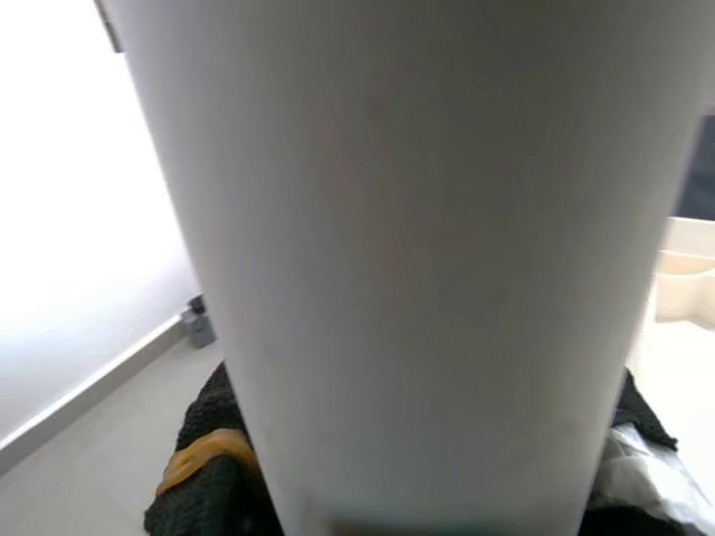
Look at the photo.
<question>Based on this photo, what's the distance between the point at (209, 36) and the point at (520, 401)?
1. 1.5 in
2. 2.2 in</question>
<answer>2</answer>
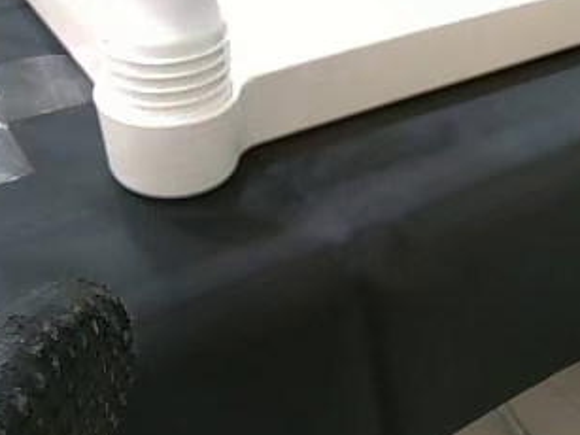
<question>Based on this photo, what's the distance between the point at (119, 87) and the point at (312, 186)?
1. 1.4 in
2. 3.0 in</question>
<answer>2</answer>
